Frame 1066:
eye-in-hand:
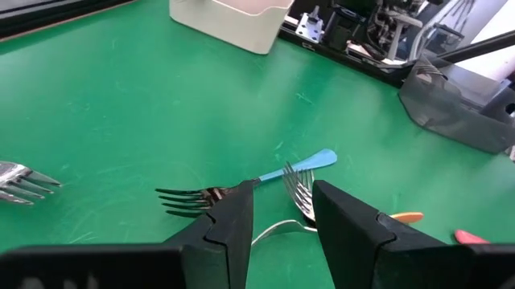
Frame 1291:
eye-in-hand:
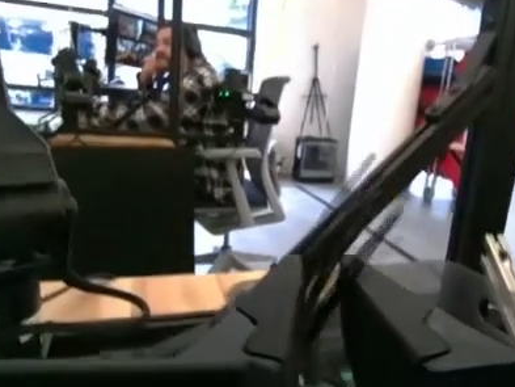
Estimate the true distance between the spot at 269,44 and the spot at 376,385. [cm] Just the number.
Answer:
475.0
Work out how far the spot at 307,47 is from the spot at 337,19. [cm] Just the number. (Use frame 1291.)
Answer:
44.6
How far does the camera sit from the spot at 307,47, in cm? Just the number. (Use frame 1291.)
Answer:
457.2
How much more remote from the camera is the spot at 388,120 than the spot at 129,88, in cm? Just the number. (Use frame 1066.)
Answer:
13.9
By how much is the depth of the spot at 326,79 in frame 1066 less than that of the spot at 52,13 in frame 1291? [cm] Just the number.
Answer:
337.7
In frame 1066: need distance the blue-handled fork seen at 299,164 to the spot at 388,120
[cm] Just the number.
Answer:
22.5
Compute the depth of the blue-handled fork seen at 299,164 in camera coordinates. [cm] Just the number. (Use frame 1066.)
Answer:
27.1
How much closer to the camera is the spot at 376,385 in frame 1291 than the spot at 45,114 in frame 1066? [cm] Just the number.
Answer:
14.1
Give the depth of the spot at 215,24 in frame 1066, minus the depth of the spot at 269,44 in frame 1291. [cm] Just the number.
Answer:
-412.7
